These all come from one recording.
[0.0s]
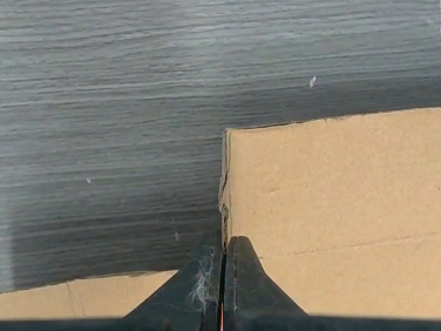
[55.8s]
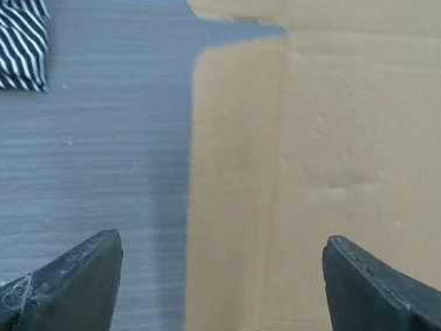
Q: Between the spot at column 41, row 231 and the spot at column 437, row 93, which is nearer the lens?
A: The spot at column 437, row 93.
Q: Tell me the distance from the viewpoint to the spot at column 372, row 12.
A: 19.6 cm.
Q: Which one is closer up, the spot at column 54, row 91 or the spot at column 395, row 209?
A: The spot at column 395, row 209.
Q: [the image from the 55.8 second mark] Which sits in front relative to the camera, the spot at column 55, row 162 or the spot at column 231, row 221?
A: The spot at column 231, row 221.
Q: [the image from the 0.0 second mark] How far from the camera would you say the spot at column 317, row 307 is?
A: 21.6 cm.
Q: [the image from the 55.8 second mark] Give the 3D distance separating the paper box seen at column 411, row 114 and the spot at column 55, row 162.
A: 30.9 cm.
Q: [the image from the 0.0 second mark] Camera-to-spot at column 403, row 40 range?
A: 25.7 cm.
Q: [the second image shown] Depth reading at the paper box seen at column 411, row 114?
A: 21.9 cm.
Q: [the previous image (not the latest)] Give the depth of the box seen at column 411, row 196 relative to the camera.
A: 20.5 cm.
